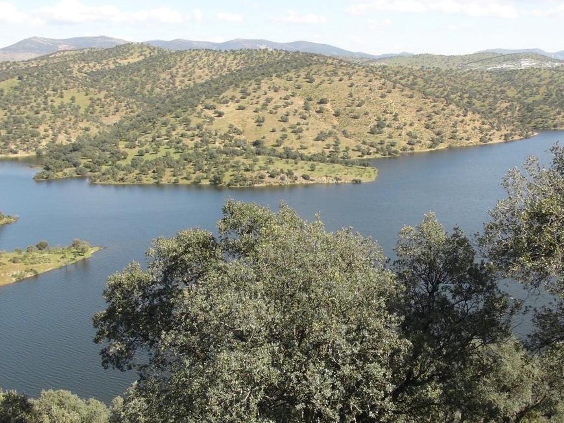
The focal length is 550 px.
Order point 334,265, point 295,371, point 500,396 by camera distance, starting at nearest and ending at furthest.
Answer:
point 295,371 → point 334,265 → point 500,396

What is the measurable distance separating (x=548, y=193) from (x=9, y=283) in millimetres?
74218

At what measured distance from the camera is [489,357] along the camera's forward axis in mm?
19290

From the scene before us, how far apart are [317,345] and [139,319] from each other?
1128 cm

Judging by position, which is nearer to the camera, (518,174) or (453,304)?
(518,174)

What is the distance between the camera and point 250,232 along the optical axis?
2391 cm

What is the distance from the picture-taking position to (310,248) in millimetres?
17384

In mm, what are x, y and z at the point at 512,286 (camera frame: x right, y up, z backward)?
(22880, -7521, -53756)

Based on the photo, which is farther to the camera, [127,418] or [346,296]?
[127,418]

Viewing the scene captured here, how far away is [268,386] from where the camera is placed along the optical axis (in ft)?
45.3

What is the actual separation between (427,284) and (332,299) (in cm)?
639

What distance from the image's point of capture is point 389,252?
67829mm

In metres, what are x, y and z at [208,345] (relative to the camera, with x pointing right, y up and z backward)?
(-1.98, -3.63, -14.95)

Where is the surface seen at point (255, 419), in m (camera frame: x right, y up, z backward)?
(-0.62, -4.88, -12.89)

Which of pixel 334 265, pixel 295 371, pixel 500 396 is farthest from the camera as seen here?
pixel 500 396

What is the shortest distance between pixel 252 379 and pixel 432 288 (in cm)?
885

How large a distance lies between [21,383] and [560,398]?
4111 cm

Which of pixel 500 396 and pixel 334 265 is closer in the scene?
pixel 334 265

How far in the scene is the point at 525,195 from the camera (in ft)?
51.1

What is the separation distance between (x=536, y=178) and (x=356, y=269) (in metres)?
5.93

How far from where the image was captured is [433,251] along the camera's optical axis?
19.5 meters

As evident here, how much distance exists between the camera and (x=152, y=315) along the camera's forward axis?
909 inches

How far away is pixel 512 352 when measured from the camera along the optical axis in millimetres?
30550
